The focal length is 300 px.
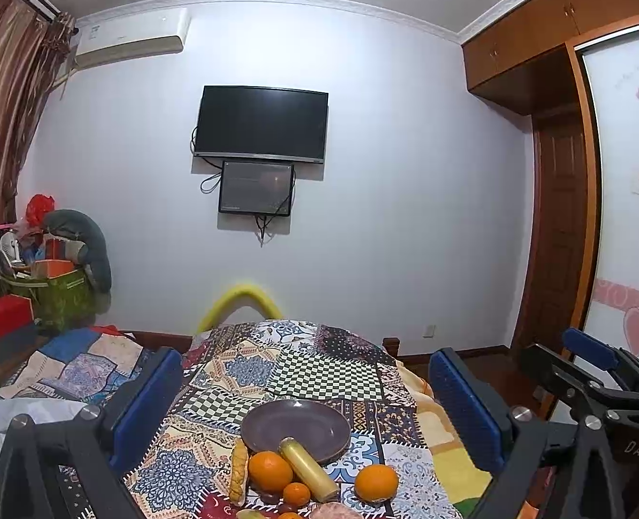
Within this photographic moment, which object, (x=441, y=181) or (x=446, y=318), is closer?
(x=441, y=181)

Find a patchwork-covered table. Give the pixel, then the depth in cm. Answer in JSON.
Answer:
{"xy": [320, 374], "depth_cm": 71.6}

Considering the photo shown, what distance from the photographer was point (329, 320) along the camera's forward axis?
179.2cm

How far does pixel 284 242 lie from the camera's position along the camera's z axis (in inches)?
65.72

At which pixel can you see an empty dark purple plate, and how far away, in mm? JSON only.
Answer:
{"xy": [296, 429], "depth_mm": 473}

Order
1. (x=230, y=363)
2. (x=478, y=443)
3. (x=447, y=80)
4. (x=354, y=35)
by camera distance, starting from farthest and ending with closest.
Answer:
(x=447, y=80)
(x=354, y=35)
(x=230, y=363)
(x=478, y=443)

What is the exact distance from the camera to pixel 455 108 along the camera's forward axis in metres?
1.74

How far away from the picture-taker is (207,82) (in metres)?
1.45

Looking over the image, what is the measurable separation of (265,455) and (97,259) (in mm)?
1601

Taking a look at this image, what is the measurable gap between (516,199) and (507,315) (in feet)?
3.11

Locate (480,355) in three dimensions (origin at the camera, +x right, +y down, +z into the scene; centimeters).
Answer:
(133.6, 77.7, 209.2)

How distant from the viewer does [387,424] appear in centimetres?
50.7

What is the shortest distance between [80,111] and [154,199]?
0.92 meters

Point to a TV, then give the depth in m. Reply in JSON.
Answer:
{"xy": [261, 123], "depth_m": 1.478}

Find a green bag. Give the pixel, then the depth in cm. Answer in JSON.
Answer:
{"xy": [60, 292], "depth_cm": 109.4}

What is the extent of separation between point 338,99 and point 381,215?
0.75 meters

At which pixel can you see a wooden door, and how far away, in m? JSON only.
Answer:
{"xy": [561, 244], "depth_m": 1.610}

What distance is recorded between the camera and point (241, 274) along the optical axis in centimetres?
165.2

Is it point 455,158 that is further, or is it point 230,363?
point 455,158

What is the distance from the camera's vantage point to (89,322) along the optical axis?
142.5cm

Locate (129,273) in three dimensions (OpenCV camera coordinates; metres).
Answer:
(-1.138, 0.082, 1.516)

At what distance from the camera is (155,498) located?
243 millimetres
